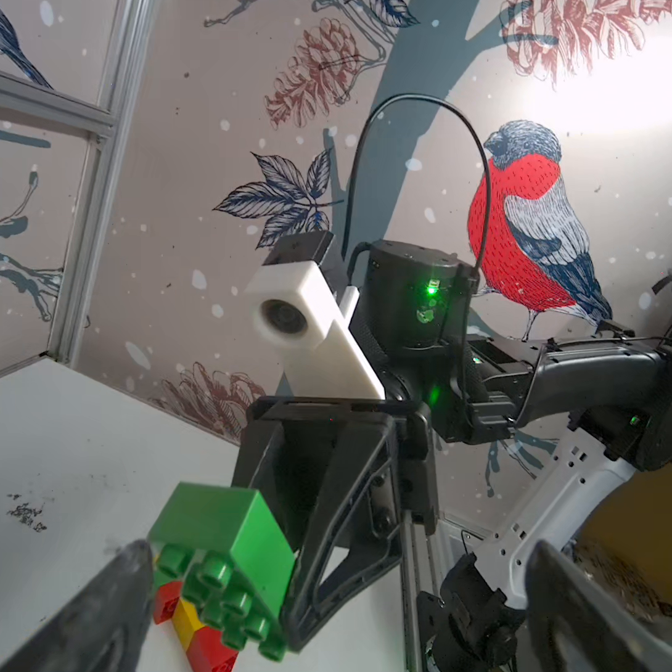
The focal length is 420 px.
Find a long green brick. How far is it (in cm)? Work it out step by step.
Position in the image: (216, 534)
Edge pixels: (213, 627), (228, 488)
Span in pixels = sqrt((228 - 213)**2 + (627 - 488)**2) = 140 px
Real span ~ 4.2 cm
Depth = focal length * real span / span in pixels = 420 * 4.2 / 140 = 12.6 cm
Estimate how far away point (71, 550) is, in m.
0.48
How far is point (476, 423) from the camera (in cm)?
28.6
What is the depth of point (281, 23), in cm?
63.7
